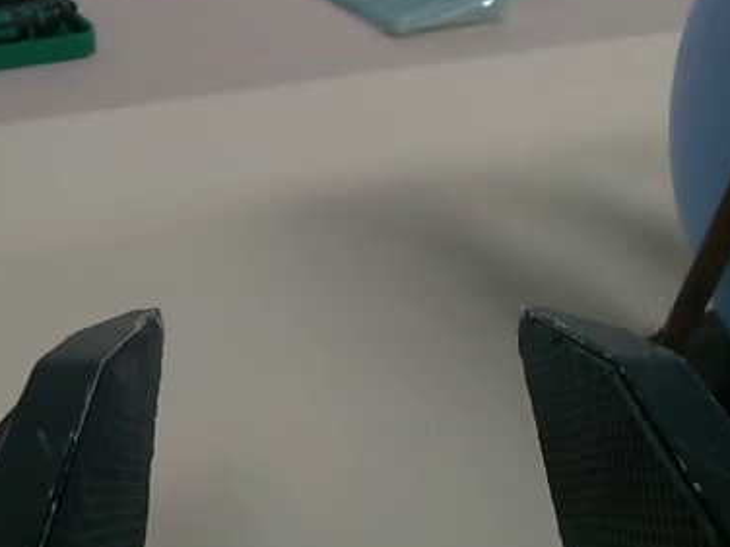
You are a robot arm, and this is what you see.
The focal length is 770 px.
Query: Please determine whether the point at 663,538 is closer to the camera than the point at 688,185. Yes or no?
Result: yes
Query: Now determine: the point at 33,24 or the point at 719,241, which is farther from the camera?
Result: the point at 33,24
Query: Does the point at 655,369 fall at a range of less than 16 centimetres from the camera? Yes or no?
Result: yes
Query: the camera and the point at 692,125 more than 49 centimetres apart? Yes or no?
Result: no
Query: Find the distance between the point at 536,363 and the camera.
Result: 10.1 centimetres
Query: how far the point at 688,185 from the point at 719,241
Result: 2.2 centimetres
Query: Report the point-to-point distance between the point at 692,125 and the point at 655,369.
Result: 14.9 centimetres
